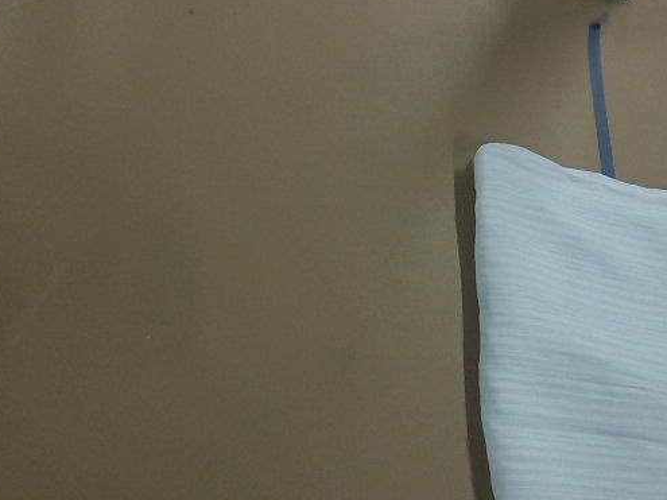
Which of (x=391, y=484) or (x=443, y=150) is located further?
(x=443, y=150)

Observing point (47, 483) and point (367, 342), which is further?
point (367, 342)

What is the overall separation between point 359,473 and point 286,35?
0.255 meters

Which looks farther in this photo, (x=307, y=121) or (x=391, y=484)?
(x=307, y=121)

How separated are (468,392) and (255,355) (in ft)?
0.378

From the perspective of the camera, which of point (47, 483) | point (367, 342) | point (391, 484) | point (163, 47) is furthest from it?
point (163, 47)

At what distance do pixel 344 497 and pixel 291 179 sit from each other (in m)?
0.168

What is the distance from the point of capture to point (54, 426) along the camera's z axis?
0.282 metres

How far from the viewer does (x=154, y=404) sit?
0.966 feet

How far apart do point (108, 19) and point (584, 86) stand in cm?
30.9

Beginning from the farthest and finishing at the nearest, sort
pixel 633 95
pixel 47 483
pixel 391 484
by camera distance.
pixel 633 95
pixel 391 484
pixel 47 483

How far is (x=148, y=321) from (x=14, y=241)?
7.5 cm

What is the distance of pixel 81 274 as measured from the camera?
0.307m

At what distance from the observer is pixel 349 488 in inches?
11.91

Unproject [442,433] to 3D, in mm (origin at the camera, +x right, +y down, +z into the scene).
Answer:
(56, 94, 323)

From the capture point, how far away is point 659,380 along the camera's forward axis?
363 mm

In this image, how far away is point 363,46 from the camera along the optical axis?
0.394 metres

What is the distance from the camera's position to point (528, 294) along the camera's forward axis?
0.362 metres

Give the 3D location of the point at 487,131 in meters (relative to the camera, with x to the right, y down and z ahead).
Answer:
(0.097, -0.075, 0.395)

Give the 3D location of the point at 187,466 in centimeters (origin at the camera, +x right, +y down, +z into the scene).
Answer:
(-6.7, 9.9, 28.9)

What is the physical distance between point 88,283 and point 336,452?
0.145 m

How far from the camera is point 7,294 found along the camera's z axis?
11.63 inches

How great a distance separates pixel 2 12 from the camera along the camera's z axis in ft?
1.125
